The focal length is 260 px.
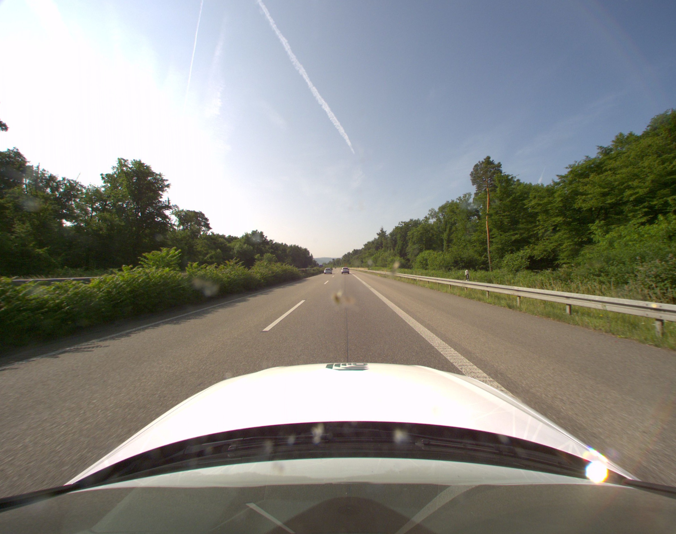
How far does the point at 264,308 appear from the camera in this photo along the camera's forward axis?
31.9ft

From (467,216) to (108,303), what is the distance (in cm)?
5556

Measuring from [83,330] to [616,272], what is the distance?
16.7 m

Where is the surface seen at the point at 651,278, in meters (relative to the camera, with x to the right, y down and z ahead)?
(9.60, 0.36, 7.60)

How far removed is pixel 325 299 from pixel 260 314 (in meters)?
4.14

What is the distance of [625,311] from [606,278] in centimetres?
542

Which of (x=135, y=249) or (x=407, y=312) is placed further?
(x=135, y=249)

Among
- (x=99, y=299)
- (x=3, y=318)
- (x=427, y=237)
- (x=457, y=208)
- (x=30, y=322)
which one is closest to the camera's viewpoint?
(x=3, y=318)

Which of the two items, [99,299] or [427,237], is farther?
[427,237]

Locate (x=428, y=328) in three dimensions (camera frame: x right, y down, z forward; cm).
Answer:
(224, 151, 623)

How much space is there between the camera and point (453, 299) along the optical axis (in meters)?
11.5

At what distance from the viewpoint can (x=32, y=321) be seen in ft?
18.0

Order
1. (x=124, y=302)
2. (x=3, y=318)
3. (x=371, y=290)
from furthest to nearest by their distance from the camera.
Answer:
(x=371, y=290), (x=124, y=302), (x=3, y=318)

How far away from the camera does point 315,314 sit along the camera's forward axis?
835cm

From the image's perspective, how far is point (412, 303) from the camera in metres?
10.3

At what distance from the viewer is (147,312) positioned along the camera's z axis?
863 centimetres

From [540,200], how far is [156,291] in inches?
1538

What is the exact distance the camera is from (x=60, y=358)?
182 inches

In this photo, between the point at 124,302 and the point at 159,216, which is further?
the point at 159,216

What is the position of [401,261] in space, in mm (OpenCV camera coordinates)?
(19408, -1555, 77040)

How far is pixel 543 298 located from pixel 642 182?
2648 cm

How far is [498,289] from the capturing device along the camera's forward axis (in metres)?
9.98

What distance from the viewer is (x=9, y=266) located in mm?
26224
